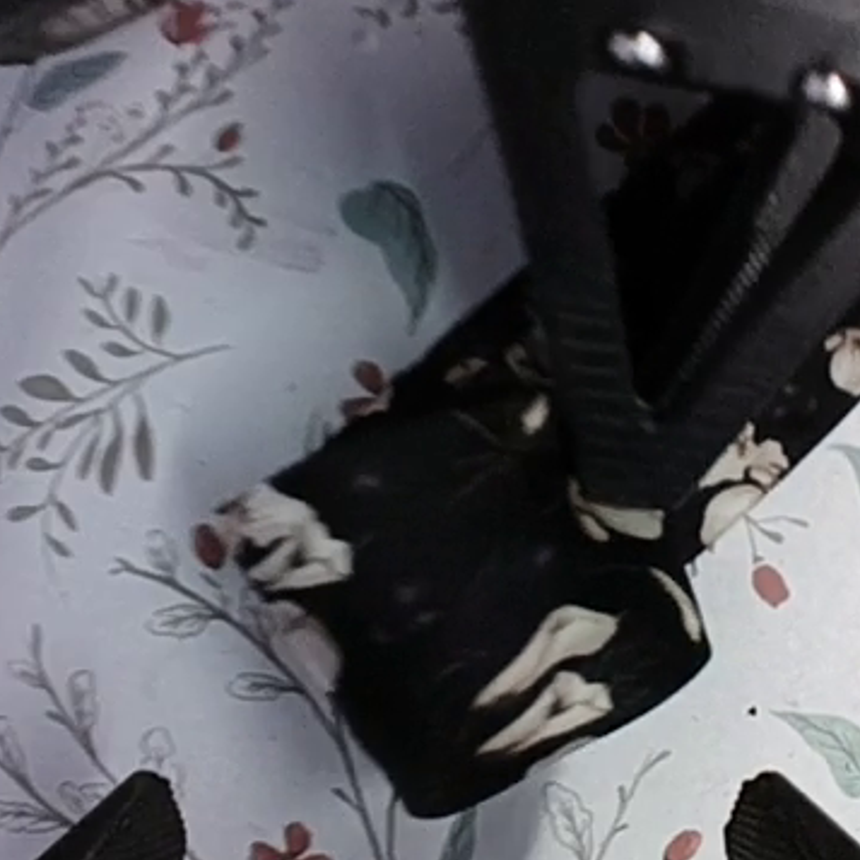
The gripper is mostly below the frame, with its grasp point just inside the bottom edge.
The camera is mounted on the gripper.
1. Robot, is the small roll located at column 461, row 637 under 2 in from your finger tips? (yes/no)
yes
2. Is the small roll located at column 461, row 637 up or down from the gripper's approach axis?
up
